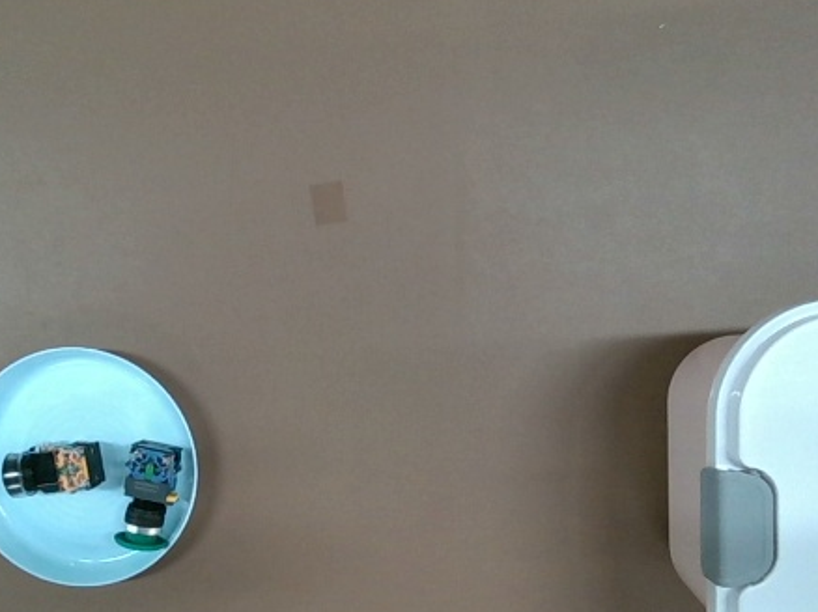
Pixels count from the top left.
<question>Which is the smaller object in reality, the grey clip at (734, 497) or the light blue plate at (66, 394)?</question>
<answer>grey clip</answer>
<question>In this wrist-camera shot, is the light blue plate at (66, 394) to the right or the left of the grey clip?</question>
<answer>left</answer>
<question>to bring the light blue plate at (66, 394) to the grey clip, closer to camera or farther from camera?</question>
<answer>closer</answer>
<question>For moving the grey clip to the light blue plate at (66, 394), state the direction in the image: up or down.</question>
<answer>up</answer>
